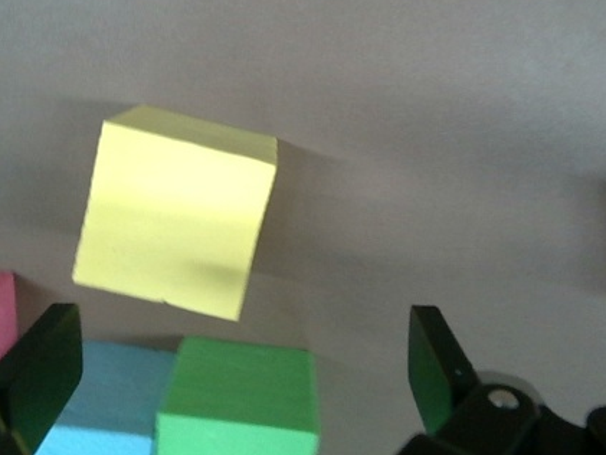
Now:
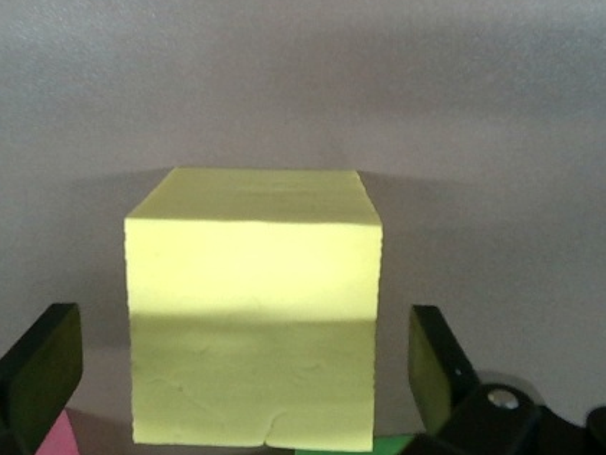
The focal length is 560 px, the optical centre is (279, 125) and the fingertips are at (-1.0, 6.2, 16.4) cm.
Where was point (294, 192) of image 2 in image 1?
[226, 137]
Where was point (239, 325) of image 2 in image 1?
[165, 214]
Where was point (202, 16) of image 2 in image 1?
out of view
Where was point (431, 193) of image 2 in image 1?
[327, 167]
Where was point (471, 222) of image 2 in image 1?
[352, 194]
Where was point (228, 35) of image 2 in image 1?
[205, 15]
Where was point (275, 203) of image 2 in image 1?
[210, 139]
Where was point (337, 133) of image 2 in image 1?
[268, 107]
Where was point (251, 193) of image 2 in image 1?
[194, 131]
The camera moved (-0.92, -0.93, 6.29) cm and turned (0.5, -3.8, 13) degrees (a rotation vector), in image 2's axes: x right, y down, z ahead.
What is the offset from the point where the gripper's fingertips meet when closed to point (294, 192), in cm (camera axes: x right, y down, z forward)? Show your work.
In image 1: (226, 137)
Lens distortion: small
With the camera's turn undone = (226, 137) rotated by (-0.5, 3.8, -13) degrees = (268, 149)
Parallax in y = 149 - 192 = -43 px
Pixels from centre = 149 - 125 = 24 px
Depth = (focal length * move down - pixels from centre * move ahead) / parallax = (560 * (-0.93) - 24 * 6.29) / (-43) = (-520.8 - 150.96) / (-43) = -671.76 / (-43) = 15.6 cm
Right of the camera = (x - centre x) * depth / focal length = (294 - 279) * 15.6 / 560 = 0.4 cm
Down from the camera = (y - centre y) * depth / focal length = (192 - 125) * 15.6 / 560 = 1.9 cm
Offset = (right, down, depth) - fingertips = (0.4, 1.9, 15.6) - (-1.0, 6.2, 16.4) = (1.4, -4.3, -0.8) cm
Between the fingers? no
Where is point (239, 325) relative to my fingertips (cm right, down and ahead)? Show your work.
In image 1: (165, 214)
Lens distortion: small
With the camera's turn undone = (165, 214) rotated by (-0.5, 3.8, -13) degrees = (226, 237)
Parallax in y = 237 - 325 = -88 px
Pixels from centre = 237 - 125 = 112 px
Depth = (focal length * move down - pixels from centre * move ahead) / parallax = (560 * (-0.93) - 112 * 6.29) / (-88) = (-520.8 - 704.48) / (-88) = -1225.28 / (-88) = 13.9 cm
Right of the camera = (x - centre x) * depth / focal length = (239 - 279) * 13.9 / 560 = -1.0 cm
Down from the camera = (y - centre y) * depth / focal length = (325 - 125) * 13.9 / 560 = 5.0 cm
Offset = (right, down, depth) - fingertips = (-1.0, 5.0, 13.9) - (-1.0, 6.2, 16.4) = (0.0, -1.2, -2.5) cm
Between the fingers? maybe
